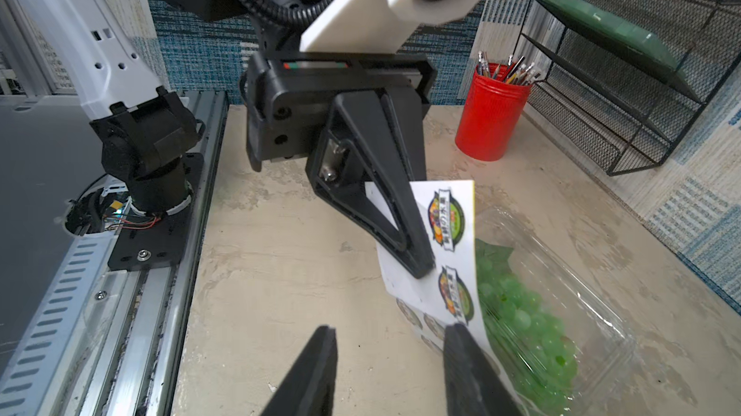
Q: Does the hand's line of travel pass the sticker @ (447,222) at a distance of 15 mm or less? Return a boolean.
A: False
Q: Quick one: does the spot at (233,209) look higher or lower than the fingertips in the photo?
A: In the photo, the spot at (233,209) appears higher than the fingertips.
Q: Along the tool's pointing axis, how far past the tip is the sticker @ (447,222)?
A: Roughly 4.0 cm ahead of the tips.
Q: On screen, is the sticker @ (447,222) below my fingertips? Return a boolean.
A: False.
